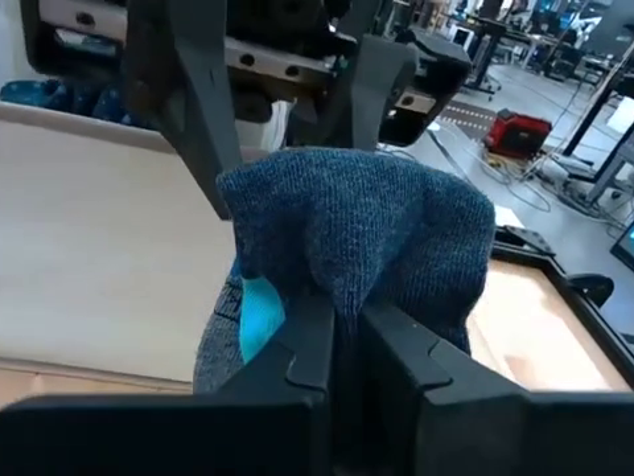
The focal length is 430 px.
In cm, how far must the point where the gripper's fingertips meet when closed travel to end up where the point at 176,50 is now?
9.7

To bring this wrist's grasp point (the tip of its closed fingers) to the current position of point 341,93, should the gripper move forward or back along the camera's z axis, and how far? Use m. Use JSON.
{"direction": "forward", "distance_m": 0.061}

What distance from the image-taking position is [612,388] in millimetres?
470

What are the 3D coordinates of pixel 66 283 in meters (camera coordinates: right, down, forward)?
(-0.160, 0.029, 0.266)

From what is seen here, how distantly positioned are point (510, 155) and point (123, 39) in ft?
16.439

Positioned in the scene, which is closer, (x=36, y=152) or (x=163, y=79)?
(x=163, y=79)

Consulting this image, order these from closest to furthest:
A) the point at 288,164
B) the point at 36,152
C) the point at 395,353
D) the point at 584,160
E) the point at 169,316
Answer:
the point at 395,353 → the point at 288,164 → the point at 36,152 → the point at 169,316 → the point at 584,160

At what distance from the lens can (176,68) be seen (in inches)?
5.66

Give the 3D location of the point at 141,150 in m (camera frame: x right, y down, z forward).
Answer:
(-0.090, -0.045, 0.217)

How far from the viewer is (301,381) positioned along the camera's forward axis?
0.202ft

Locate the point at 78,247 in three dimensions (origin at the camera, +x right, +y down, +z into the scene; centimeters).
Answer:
(-14.3, 0.6, 25.1)

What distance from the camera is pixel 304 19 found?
16.9 cm

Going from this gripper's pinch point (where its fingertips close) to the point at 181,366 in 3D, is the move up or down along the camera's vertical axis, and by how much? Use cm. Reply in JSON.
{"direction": "down", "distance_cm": 7.7}

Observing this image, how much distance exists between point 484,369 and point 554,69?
597.5 cm

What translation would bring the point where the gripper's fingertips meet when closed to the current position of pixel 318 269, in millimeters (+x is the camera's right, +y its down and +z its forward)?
(-5, -11, -10)

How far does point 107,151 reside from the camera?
216mm

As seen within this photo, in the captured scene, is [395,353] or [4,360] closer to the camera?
[395,353]

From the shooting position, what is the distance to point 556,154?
470.5cm

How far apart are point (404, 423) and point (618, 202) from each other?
4663mm

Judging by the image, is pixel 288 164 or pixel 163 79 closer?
pixel 288 164

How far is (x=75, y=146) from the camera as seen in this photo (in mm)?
214

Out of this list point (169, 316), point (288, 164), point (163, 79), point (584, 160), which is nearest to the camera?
point (288, 164)

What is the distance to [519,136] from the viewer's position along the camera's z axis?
4.557 metres

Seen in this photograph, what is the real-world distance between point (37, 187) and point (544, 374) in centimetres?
48.4

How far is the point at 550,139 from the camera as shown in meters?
4.825

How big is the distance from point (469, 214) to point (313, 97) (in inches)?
4.19

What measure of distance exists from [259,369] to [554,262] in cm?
67.9
